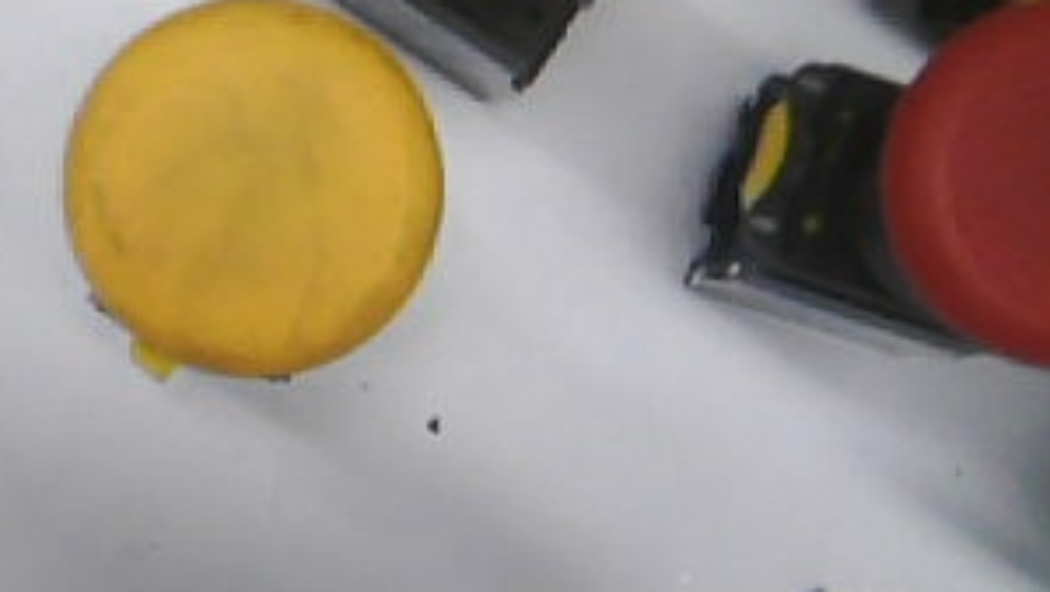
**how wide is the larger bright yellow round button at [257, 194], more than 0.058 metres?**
No.

